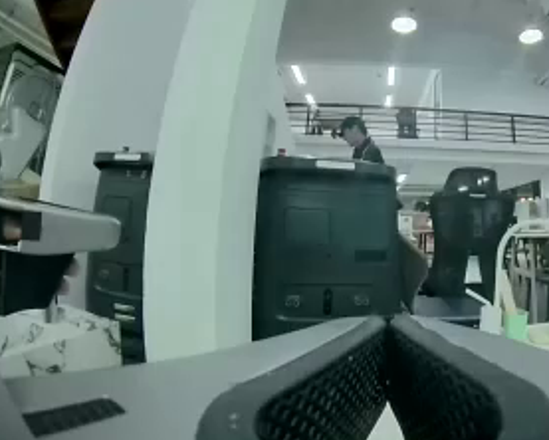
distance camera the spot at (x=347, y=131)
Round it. about 231 cm
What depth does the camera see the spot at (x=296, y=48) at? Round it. about 605 cm
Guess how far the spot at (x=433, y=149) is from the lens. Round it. about 548 cm
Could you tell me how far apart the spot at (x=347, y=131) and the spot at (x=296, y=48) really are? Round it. about 481 cm
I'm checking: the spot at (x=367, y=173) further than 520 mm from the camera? yes
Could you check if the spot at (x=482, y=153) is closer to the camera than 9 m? yes
